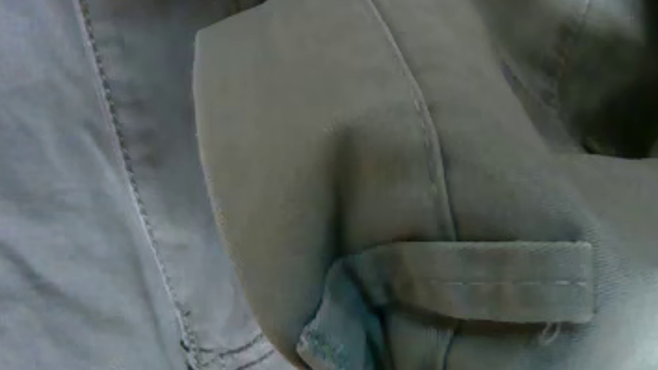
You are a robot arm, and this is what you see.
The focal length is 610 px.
- depth at pixel (23, 324) (m): 0.167
- Euclidean pixel (95, 220)–pixel (227, 307) (m): 0.041
- estimated depth of pixel (95, 220) (m): 0.166
- pixel (162, 270) ↔ pixel (21, 114) distance (m): 0.051
- pixel (162, 270) depth (from camera) (m): 0.170
